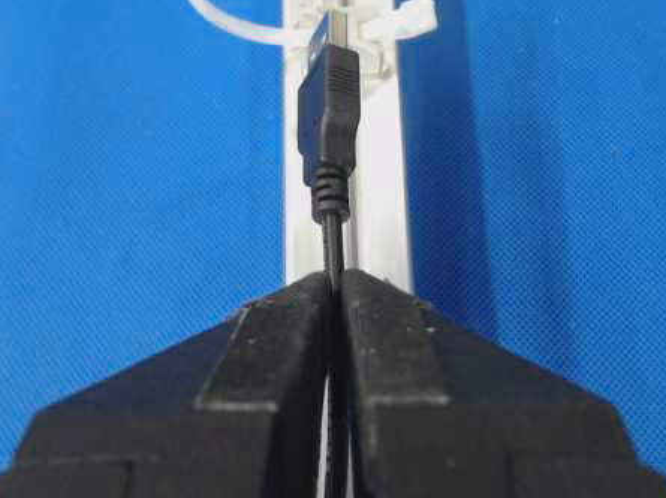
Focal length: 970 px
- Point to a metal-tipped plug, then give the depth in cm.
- (331,108), 15.5 centimetres
